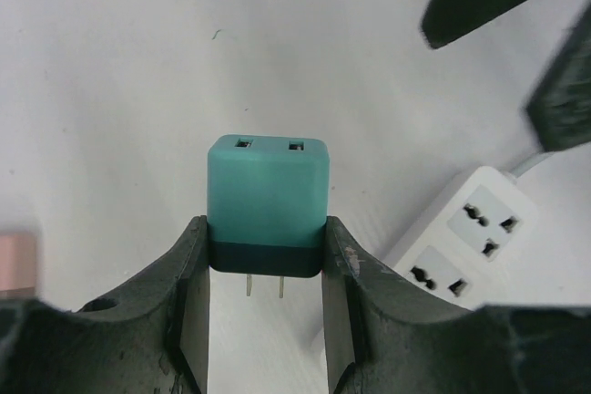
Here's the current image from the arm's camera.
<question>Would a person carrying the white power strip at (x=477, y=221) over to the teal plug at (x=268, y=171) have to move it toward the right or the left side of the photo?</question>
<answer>left</answer>
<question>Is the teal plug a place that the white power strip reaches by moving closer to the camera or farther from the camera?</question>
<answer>closer</answer>
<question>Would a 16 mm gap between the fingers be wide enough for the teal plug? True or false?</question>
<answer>False</answer>
